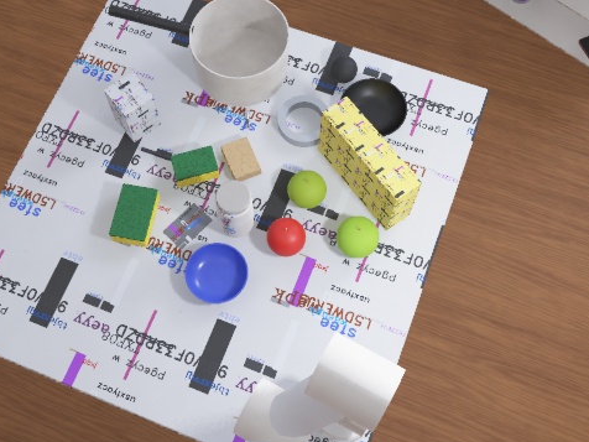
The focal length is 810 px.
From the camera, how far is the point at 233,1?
5.440ft

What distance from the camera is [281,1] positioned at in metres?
2.606

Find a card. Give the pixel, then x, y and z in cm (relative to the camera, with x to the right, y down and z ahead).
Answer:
(187, 225), at (-20.9, 1.0, 157.6)

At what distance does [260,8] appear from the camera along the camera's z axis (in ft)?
5.465

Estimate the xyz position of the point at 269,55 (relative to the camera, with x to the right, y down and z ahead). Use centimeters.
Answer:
(-5.4, -35.1, 171.8)

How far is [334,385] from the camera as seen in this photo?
100.3cm

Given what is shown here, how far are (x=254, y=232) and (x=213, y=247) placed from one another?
0.089 m

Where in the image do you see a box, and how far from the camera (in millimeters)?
(240, 160), 1604 millimeters

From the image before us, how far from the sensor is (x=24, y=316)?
1.503 m

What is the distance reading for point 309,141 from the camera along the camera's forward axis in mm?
1624

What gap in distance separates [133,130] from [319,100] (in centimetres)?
38.2

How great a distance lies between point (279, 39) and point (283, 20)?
0.086m

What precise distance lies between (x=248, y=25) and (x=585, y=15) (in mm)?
1150

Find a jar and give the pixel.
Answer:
(234, 208)

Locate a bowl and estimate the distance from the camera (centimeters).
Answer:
(379, 103), 167.9 centimeters

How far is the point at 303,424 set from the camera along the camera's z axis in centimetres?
108.4

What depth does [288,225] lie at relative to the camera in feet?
4.949

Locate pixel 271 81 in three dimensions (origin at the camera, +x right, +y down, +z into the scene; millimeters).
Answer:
(-46, -280, 1626)
